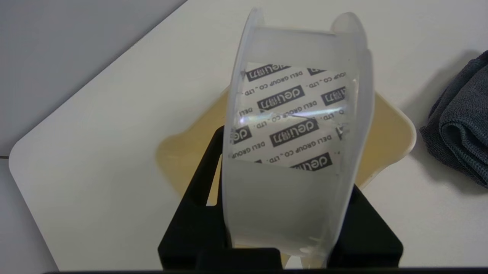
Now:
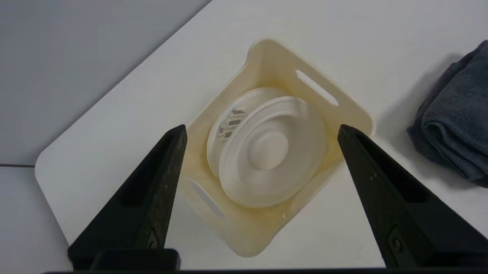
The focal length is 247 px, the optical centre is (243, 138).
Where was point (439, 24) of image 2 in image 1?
[457, 17]
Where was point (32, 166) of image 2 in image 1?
[6, 157]
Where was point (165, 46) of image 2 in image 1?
[158, 30]
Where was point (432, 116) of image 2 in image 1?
[453, 117]
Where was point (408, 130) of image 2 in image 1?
[421, 130]
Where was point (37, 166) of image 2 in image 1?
[11, 158]
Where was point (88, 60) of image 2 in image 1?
[70, 41]
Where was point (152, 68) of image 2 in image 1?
[143, 53]
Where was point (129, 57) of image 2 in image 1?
[117, 40]
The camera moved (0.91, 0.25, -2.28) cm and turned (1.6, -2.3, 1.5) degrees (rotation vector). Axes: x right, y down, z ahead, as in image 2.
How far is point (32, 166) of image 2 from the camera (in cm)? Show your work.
Match in image 1: (6, 157)
Lens distortion: small
Corrected for the turn = (6, 157) rotated by (-1.6, 2.3, -1.5) degrees = (24, 169)
Shift in x = 24 − 32 = -8 px, too small to triangulate
Depth by eye ≈ 36.3 cm
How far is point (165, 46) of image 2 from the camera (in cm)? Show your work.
Match in image 1: (158, 30)
Lens distortion: small
Corrected for the turn = (158, 30) rotated by (-1.6, 2.3, -1.5) degrees = (167, 42)
Shift in y = 42 − 46 = -4 px, too small to triangulate
Depth by eye ≈ 33.6 cm
